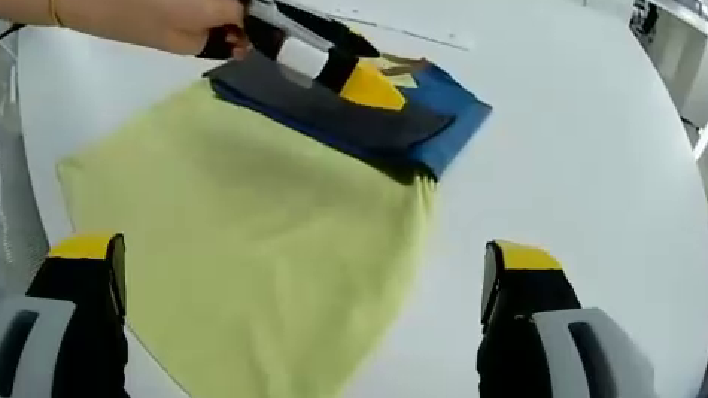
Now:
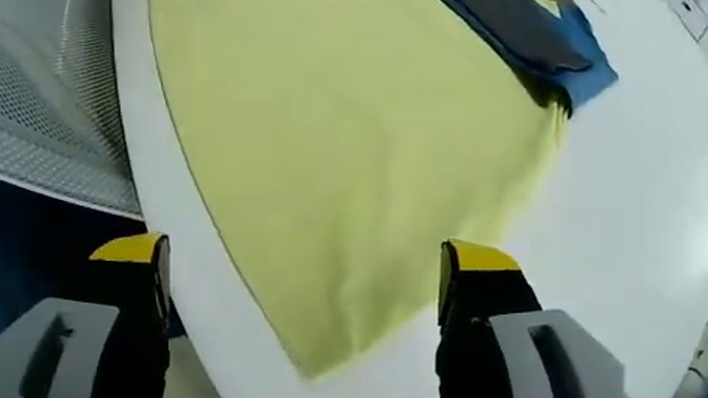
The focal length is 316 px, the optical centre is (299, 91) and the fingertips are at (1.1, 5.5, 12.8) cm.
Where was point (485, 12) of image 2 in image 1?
[334, 124]
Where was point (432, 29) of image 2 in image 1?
[288, 161]
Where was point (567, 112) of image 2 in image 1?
[432, 179]
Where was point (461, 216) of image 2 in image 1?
[347, 307]
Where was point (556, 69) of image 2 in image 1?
[410, 147]
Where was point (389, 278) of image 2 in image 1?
[303, 371]
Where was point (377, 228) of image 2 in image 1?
[280, 337]
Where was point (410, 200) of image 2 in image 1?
[298, 310]
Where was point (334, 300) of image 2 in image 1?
out of view
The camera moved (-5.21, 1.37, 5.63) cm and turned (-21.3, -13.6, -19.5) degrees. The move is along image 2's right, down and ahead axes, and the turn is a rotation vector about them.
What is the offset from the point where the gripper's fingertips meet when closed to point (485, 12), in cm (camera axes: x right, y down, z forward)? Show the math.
Match in image 1: (334, 124)
Lens distortion: too large to triangulate
Depth by eye ≈ 24.6 cm
Right of the camera ≈ 16.9 cm
Down from the camera ≈ -7.2 cm
Offset = (right, down, depth) - fingertips = (16.9, -7.2, 24.6) - (1.1, 5.5, 12.8) = (15.8, -12.7, 11.8) cm
Would the fingertips close on that exact spot? no
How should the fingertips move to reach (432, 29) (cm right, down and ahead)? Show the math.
Match in image 1: (288, 161)
Lens distortion: too large to triangulate
Depth by eye ≈ 23.6 cm
Right of the camera ≈ 10.8 cm
Down from the camera ≈ -5.1 cm
Offset = (right, down, depth) - fingertips = (10.8, -5.1, 23.6) - (1.1, 5.5, 12.8) = (9.7, -10.6, 10.8) cm
Would the fingertips close on that exact spot? no
